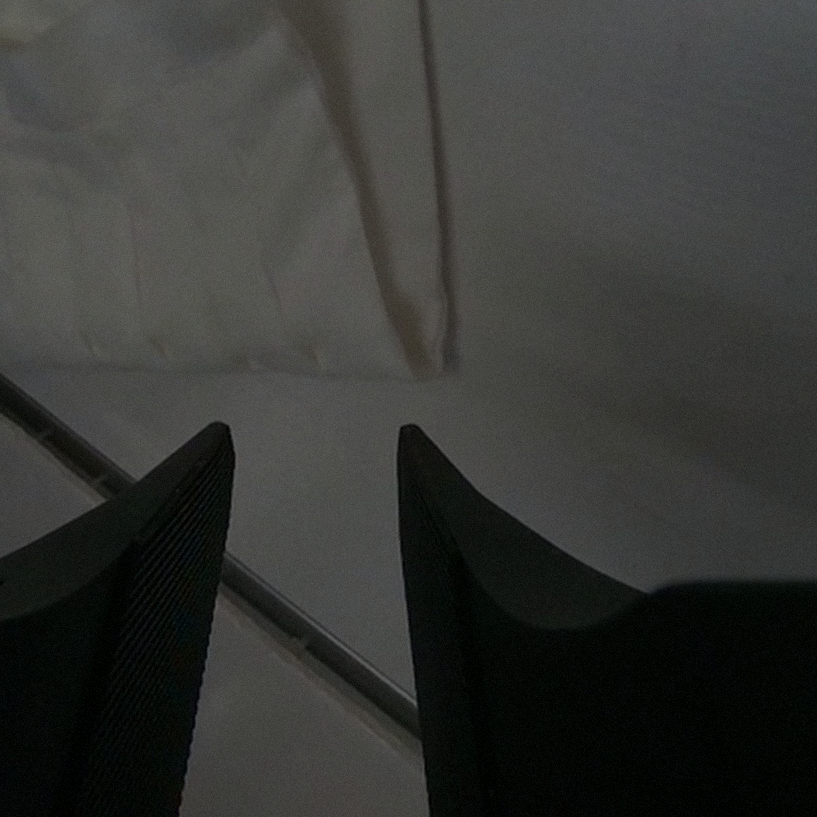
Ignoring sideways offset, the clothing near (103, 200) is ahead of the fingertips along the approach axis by 14.2 centimeters.
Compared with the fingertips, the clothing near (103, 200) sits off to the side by 8.2 centimeters left.
